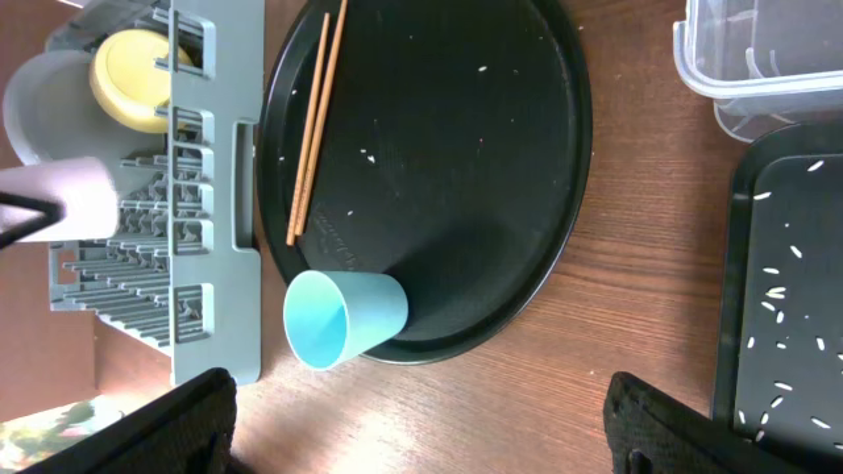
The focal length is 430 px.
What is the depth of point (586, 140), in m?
0.275
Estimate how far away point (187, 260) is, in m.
0.456
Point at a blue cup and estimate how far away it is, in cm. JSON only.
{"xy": [347, 308], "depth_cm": 30.4}
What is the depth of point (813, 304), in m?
0.217
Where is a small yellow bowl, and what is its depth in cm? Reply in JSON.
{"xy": [129, 84], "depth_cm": 47.2}
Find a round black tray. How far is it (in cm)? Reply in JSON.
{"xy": [449, 188], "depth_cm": 34.9}
